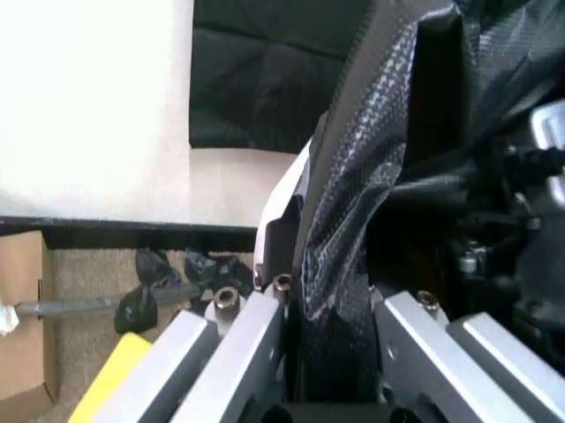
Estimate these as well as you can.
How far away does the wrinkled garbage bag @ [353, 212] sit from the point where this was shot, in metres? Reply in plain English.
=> 0.078 metres.
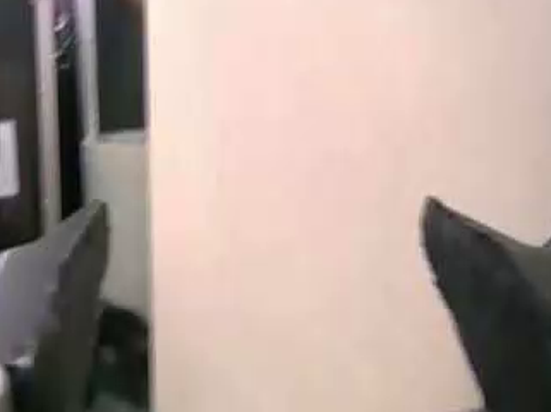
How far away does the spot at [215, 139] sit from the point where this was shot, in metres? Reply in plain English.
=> 0.624 metres.
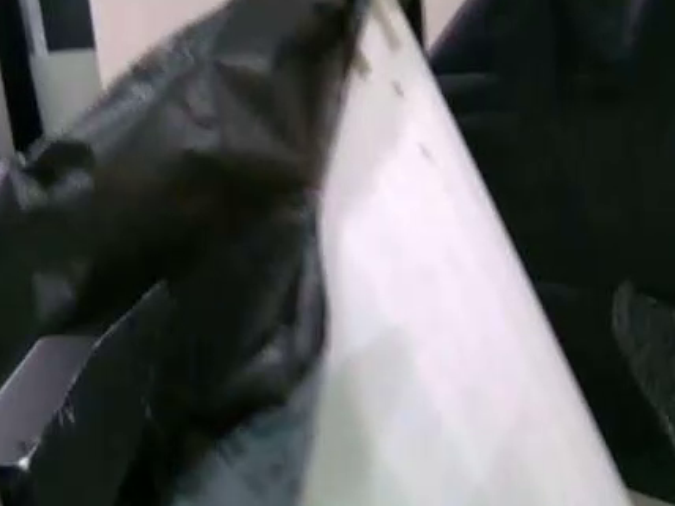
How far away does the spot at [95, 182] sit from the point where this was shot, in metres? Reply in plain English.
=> 0.132 metres.
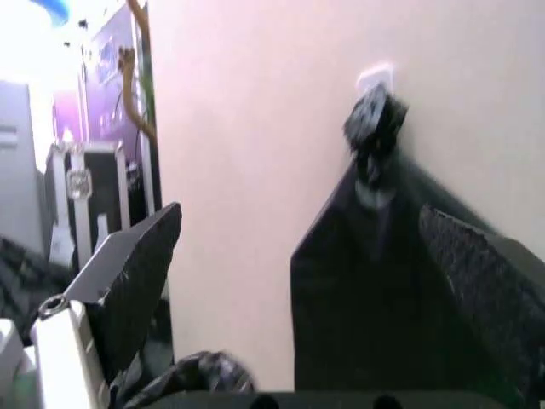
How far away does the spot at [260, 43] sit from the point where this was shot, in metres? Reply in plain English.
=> 0.523 metres.
